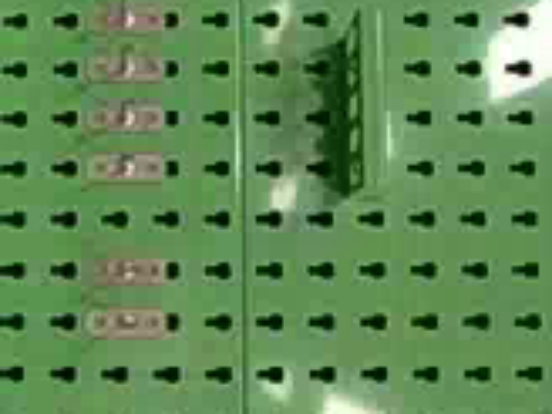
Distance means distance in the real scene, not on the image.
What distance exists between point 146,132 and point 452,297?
1.106 feet

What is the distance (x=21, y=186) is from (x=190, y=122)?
0.582 ft

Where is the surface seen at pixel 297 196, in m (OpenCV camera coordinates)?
(0.017, -0.009, 0.731)

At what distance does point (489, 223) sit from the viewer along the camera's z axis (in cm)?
76.2

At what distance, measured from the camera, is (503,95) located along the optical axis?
0.78 metres

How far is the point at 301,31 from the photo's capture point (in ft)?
2.46

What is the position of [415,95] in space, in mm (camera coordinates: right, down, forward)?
(131, -109, 764)

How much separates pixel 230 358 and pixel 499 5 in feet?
1.45

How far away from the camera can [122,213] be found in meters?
0.71

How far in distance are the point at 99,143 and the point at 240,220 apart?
15.8cm

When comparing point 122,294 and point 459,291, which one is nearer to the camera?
point 122,294

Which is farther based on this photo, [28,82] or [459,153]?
[459,153]

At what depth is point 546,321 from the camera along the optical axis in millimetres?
761

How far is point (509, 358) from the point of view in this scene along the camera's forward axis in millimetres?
751

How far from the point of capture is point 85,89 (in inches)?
27.73

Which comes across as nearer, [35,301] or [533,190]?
[35,301]

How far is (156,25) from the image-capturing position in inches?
28.52

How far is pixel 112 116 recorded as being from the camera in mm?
705

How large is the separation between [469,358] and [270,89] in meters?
0.32

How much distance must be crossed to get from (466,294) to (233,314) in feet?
0.74

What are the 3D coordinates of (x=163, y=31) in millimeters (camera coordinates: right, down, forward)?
(-114, -175, 725)
